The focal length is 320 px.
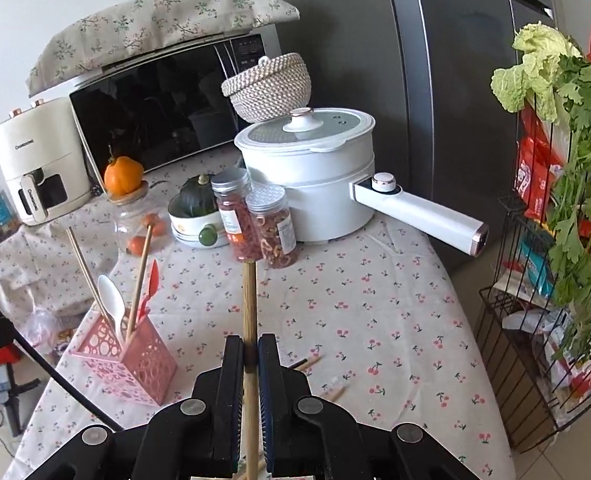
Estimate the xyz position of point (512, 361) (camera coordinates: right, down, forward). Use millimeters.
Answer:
(368, 188, 411)

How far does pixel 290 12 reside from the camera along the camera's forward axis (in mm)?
559

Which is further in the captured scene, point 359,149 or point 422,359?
point 359,149

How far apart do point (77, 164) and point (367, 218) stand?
26.41 inches

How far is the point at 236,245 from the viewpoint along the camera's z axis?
0.500m

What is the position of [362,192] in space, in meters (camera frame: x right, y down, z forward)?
(0.098, -0.069, 0.456)

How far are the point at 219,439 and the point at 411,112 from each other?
65.6 centimetres

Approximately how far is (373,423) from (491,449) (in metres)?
0.129

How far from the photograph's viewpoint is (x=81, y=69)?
17.57 inches

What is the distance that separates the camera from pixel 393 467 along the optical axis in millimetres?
58

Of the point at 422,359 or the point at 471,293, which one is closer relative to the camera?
the point at 422,359

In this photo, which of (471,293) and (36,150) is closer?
(36,150)

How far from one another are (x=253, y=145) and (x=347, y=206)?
16.9 cm

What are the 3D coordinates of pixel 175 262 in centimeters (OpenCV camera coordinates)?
(-21.6, 4.0, 54.7)

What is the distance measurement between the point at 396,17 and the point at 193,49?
1.370ft

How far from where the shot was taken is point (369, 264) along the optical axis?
473 mm

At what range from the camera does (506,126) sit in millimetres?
681

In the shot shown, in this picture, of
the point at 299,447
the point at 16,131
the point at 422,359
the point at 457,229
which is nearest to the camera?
the point at 299,447

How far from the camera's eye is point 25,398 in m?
0.610

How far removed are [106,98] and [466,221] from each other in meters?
0.672

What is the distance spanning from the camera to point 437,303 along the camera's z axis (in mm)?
385

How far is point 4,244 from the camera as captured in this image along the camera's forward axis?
21.91 inches

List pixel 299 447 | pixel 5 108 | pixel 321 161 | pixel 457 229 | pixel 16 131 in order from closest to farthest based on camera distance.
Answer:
pixel 299 447
pixel 457 229
pixel 321 161
pixel 16 131
pixel 5 108
